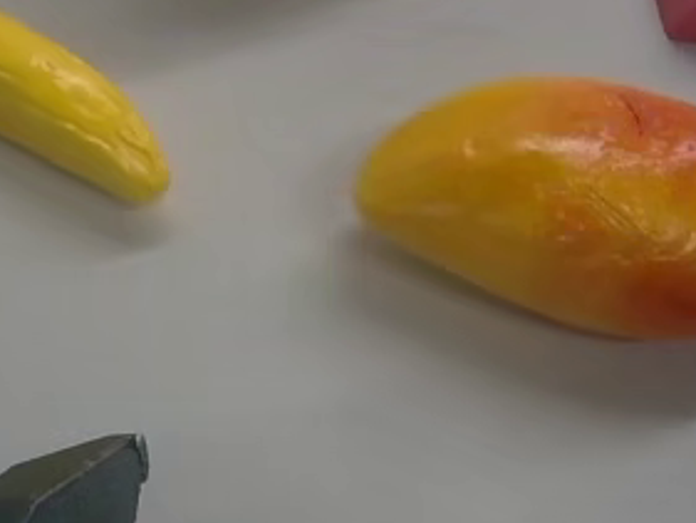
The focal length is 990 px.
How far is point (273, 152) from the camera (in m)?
0.256
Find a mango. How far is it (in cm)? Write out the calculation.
Position in the image: (600, 204)
Opposite edges: (556, 321), (633, 88)
Span in the image = sqrt((633 - 556)^2 + (321 - 88)^2) = 245 px
Physical span ≈ 5.7 cm
Distance = focal length * physical span / span in the image = 990 * 5.7 / 245 = 23.0 cm
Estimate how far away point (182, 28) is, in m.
0.271
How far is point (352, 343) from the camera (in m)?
0.233
